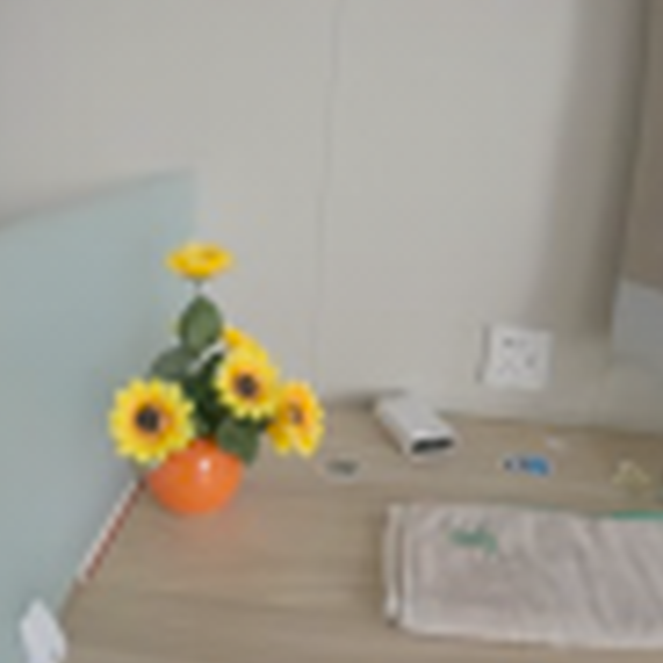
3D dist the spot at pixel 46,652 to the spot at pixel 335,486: 14.7 inches.
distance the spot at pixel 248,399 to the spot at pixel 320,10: 20.0 inches.
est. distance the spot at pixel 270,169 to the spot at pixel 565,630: 24.9 inches.
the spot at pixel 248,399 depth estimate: 21.2 inches.
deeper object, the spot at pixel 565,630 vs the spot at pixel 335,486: The spot at pixel 335,486.
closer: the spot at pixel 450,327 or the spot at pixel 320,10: The spot at pixel 320,10.
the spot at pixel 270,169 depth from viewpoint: 31.3 inches.
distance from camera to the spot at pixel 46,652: 16.2 inches.
